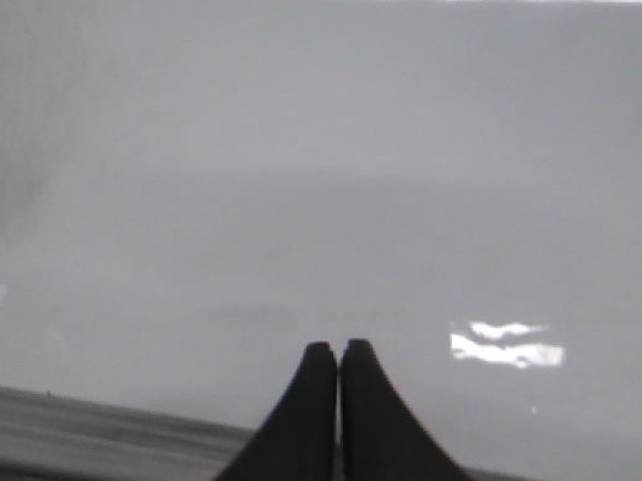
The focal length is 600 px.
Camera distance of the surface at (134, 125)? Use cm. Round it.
17
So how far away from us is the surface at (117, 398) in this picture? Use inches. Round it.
7
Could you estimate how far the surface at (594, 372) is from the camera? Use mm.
149
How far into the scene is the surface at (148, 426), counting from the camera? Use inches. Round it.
6
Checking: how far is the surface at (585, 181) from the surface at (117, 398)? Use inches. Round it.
5
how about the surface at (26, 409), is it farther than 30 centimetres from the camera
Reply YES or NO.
NO
